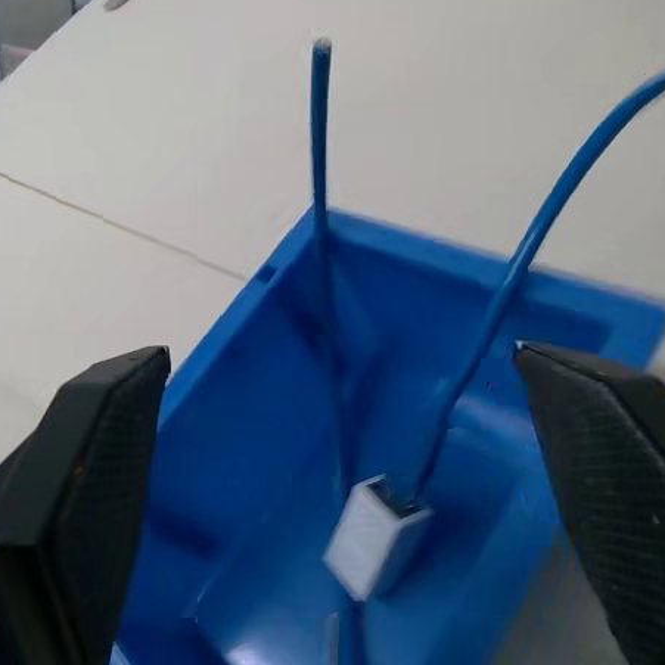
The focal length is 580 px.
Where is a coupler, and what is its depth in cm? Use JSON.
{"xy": [379, 537], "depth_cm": 17.7}
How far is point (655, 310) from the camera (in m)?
0.138
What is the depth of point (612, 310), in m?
0.142
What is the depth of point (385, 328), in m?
0.214
